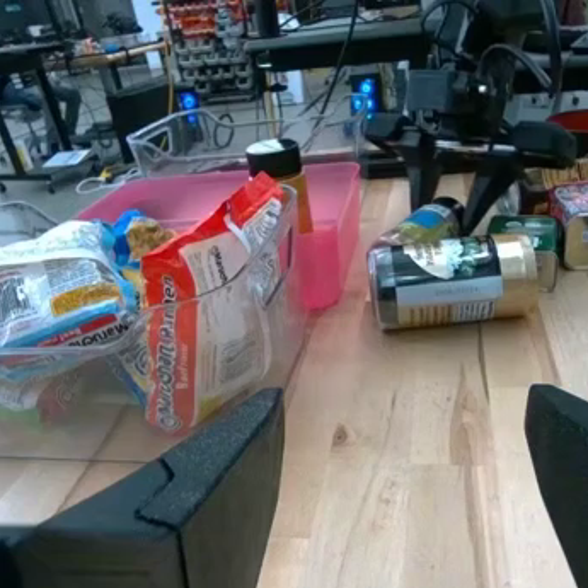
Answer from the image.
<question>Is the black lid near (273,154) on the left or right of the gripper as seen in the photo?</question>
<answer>Left</answer>
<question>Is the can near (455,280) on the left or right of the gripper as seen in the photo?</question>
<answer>Right</answer>
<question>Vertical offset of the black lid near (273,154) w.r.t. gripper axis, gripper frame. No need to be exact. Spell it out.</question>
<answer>Up twenty-three millimetres</answer>
